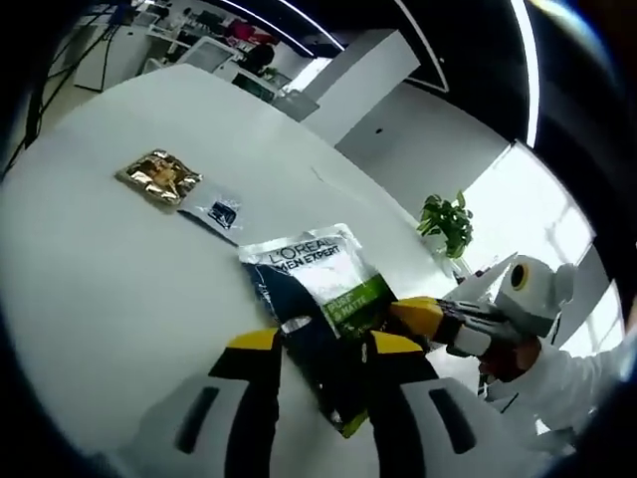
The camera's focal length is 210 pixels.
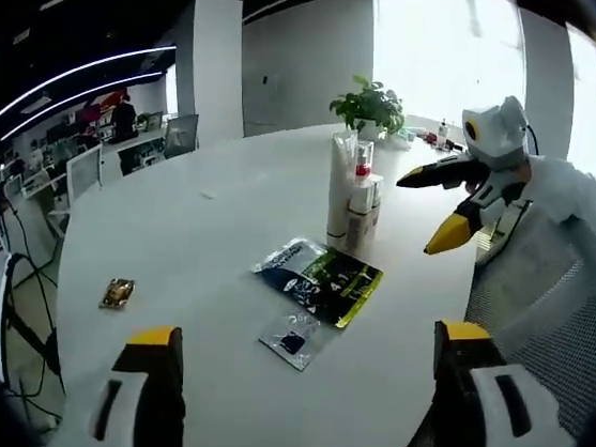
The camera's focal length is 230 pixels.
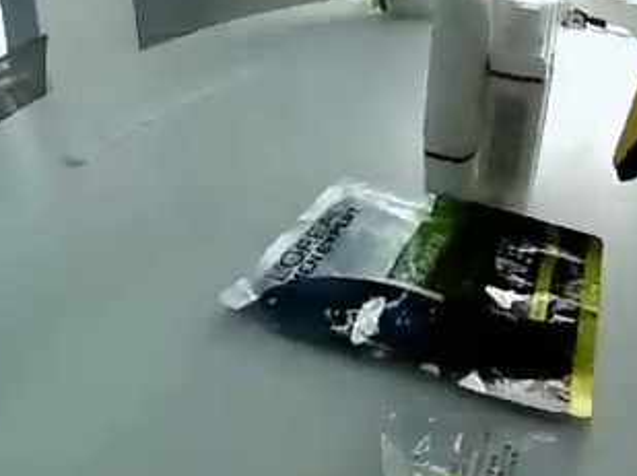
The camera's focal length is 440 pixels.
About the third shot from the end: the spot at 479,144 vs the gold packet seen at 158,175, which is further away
spot at 479,144
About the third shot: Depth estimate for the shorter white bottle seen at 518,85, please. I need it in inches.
7.2
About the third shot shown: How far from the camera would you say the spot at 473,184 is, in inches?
8.7
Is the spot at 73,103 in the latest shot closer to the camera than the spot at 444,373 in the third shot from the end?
no
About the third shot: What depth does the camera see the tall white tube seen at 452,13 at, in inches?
6.9
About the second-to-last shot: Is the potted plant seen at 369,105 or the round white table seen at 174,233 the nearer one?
round white table
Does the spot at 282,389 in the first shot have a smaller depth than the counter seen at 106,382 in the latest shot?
yes
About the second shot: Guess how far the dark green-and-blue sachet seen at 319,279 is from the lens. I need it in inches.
11.9
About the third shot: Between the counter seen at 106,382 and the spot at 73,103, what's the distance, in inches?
24.7
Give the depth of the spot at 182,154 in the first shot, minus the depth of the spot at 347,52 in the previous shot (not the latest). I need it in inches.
-76.3
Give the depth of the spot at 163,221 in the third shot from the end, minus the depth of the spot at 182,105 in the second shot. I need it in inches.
-93.7
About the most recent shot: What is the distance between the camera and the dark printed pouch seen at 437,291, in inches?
7.1
